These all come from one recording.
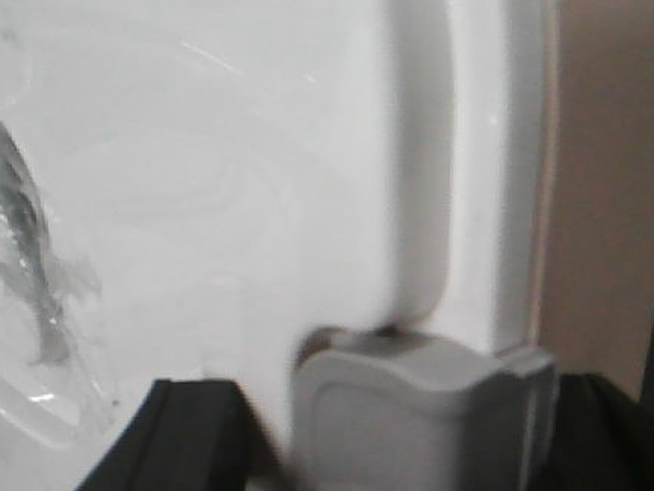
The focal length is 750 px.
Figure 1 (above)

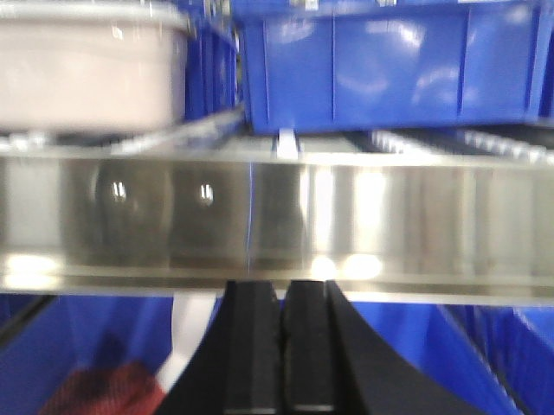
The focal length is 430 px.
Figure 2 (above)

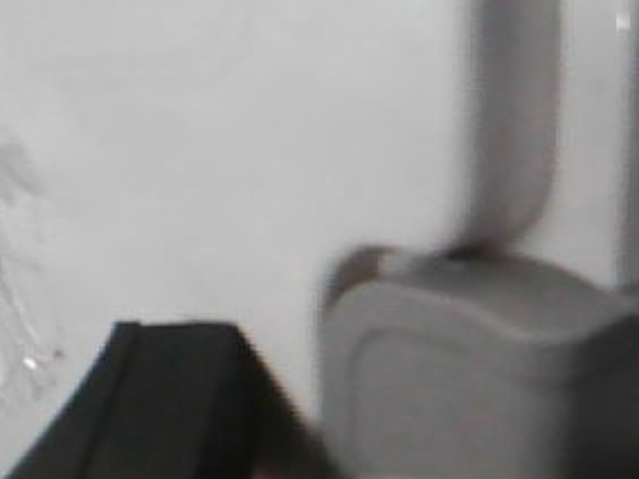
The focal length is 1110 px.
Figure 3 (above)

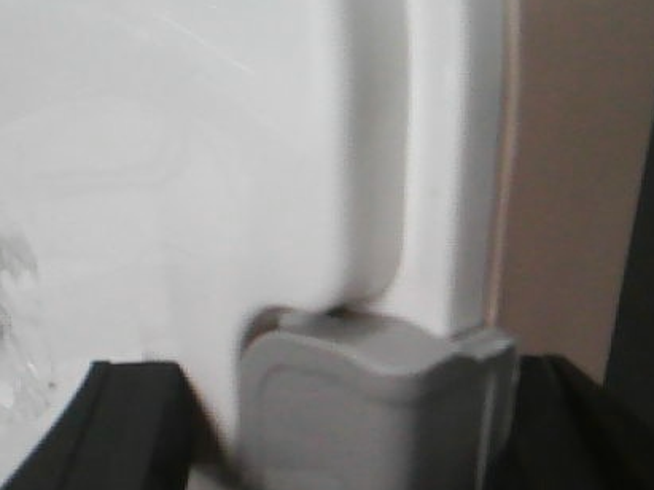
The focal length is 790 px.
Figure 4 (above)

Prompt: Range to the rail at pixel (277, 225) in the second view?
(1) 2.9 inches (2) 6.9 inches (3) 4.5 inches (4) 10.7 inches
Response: (4)

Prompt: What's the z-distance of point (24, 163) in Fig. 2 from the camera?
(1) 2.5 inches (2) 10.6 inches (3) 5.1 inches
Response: (2)

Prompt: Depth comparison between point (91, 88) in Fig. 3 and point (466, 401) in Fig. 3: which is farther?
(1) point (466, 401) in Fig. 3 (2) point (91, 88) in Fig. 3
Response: (2)

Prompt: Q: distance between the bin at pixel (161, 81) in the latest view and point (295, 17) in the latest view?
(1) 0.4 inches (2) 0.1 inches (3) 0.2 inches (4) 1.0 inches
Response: (4)

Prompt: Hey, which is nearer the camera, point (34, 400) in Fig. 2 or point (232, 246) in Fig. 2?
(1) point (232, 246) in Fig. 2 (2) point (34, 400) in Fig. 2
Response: (1)

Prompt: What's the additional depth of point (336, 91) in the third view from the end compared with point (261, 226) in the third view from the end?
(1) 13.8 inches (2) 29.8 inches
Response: (1)

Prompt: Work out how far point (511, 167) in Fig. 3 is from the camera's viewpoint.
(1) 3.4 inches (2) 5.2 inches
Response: (1)

